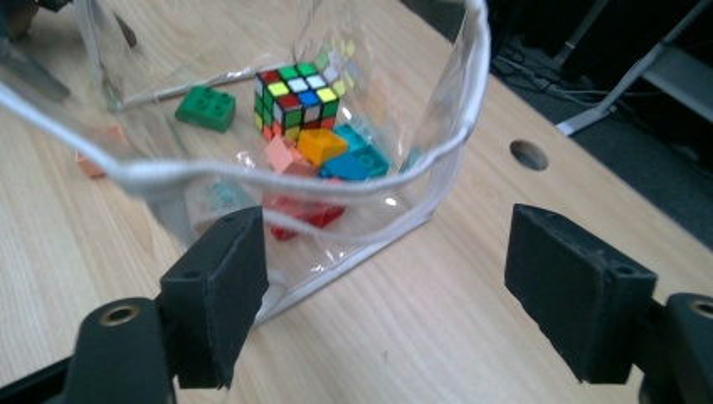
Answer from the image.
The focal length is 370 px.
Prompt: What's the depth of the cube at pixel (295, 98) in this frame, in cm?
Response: 30.8 centimeters

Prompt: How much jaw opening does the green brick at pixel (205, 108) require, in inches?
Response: 1.8 inches

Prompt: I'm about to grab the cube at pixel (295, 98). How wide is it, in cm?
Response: 7.7 centimeters

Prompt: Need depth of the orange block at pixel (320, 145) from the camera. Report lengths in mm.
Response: 305 millimeters

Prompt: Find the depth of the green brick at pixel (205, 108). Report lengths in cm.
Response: 33.0 centimeters

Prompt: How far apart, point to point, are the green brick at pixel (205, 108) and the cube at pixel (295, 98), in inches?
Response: 3.4 inches

